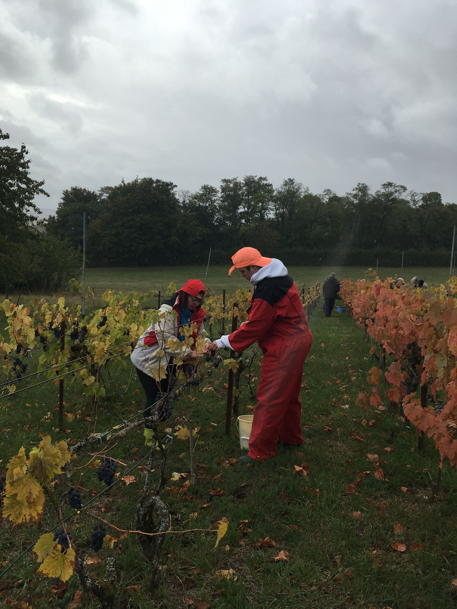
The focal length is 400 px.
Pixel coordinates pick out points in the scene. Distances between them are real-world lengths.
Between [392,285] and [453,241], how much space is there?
741cm

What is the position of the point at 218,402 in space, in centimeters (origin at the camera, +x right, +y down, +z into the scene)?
(-12, 117, 475)

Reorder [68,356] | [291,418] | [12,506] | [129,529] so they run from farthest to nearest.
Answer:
[68,356], [291,418], [129,529], [12,506]

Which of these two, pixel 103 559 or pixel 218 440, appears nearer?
pixel 103 559

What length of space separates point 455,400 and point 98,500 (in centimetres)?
244

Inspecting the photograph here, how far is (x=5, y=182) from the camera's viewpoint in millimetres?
20891

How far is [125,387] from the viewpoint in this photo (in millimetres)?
5426

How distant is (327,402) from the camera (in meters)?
4.70

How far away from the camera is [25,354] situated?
436cm

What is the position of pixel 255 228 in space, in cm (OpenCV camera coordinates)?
(281, -793, 4144)

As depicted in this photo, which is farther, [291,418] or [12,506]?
[291,418]

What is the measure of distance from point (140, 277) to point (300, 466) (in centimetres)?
3034

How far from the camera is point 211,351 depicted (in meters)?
3.46

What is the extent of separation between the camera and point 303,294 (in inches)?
492

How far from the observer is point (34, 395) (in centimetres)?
504

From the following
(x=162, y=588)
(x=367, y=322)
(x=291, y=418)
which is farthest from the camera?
(x=367, y=322)

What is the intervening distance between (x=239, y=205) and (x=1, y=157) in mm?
27066

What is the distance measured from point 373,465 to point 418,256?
1705 inches

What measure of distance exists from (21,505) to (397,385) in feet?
9.88

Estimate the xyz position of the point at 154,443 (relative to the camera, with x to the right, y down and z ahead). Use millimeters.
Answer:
(-418, 794, 2262)

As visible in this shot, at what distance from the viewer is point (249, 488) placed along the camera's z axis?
2979 millimetres

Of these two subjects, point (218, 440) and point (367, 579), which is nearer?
point (367, 579)

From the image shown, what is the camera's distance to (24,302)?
15.5m
